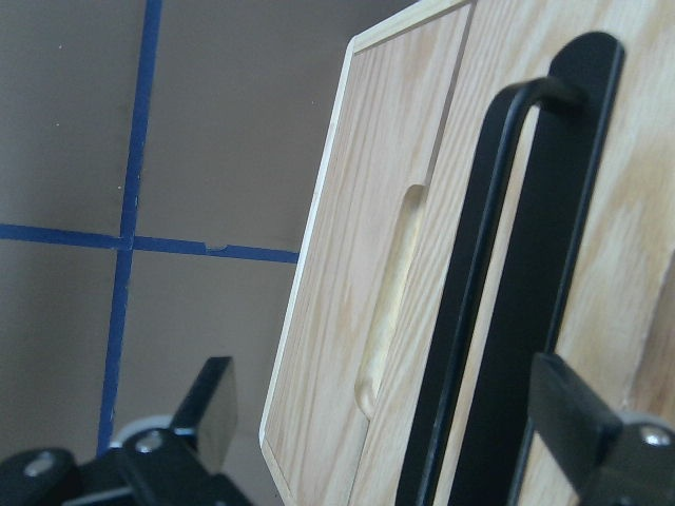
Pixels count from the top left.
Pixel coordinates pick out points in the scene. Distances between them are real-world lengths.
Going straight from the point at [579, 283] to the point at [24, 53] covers 33.8 centimeters.
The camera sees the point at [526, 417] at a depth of 15.8 centimeters.
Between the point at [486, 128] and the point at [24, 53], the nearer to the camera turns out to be the point at [486, 128].
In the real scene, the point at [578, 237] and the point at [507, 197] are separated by 3.4 centimeters, point to point.
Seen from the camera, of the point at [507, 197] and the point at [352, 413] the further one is the point at [352, 413].
